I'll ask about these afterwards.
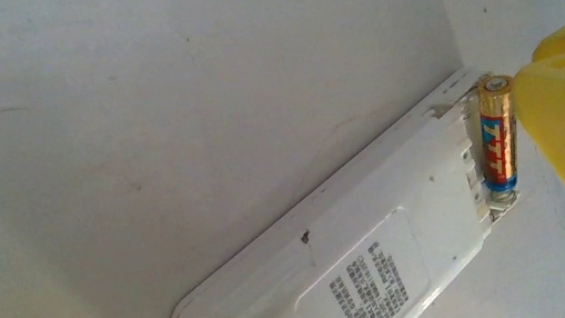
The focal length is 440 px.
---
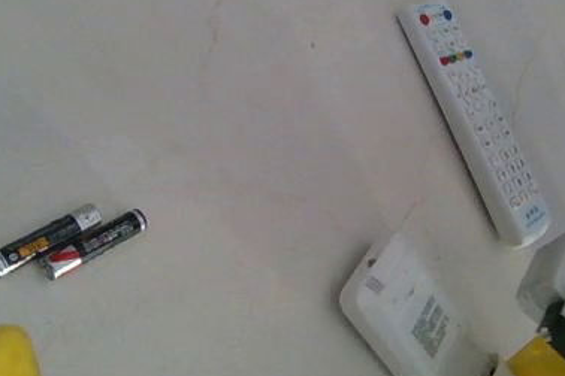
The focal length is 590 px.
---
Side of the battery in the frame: left.
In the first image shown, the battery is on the right.
